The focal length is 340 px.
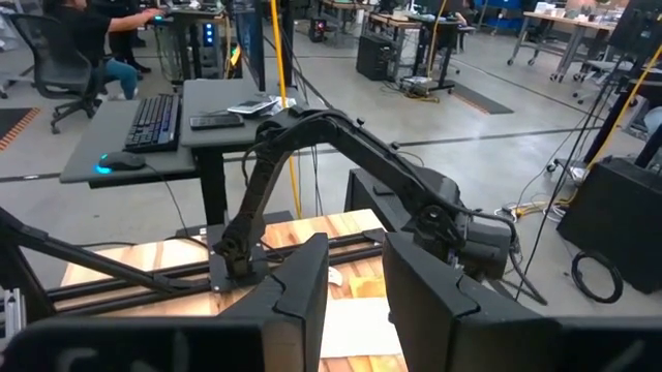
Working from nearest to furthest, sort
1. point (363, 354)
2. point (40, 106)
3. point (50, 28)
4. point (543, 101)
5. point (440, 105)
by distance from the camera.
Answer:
point (363, 354)
point (50, 28)
point (40, 106)
point (440, 105)
point (543, 101)

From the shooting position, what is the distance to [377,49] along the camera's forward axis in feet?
16.87

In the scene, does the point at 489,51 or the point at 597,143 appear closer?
the point at 597,143

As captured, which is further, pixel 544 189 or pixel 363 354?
pixel 544 189

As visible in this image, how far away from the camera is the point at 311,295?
0.07 m

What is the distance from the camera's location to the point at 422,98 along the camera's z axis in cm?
472.3

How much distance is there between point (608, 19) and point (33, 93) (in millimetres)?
7845

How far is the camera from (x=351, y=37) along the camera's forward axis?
22.753ft

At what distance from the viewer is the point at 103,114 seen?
1.27m

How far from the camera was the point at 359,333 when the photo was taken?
2.140 feet

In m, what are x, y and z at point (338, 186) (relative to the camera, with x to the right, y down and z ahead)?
(0.083, -0.017, 2.676)

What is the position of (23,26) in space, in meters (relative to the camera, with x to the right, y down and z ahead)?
(-2.457, -1.311, 2.698)

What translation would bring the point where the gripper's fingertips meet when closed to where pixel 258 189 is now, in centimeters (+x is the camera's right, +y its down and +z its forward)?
(-13.0, -1.7, 46.6)

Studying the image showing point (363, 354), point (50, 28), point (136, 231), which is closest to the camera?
point (363, 354)

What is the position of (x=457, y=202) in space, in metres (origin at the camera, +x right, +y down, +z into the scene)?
(0.184, 0.019, 0.479)

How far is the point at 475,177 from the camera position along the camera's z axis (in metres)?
3.01

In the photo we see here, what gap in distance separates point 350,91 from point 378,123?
112.3 cm

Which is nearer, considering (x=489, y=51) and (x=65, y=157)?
(x=65, y=157)

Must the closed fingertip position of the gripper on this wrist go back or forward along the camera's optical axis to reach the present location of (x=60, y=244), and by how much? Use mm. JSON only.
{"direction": "forward", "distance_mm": 448}

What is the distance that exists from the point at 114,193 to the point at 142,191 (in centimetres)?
18.1

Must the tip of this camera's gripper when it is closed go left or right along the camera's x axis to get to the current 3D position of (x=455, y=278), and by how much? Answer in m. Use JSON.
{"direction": "right", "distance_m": 0.018}

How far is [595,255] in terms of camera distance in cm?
205.1

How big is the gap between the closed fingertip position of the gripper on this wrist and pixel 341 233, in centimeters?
80.8

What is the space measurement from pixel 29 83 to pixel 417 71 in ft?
17.02

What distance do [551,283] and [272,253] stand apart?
6.259 ft

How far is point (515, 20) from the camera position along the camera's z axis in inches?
254.58

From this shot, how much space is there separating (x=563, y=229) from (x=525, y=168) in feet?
3.27
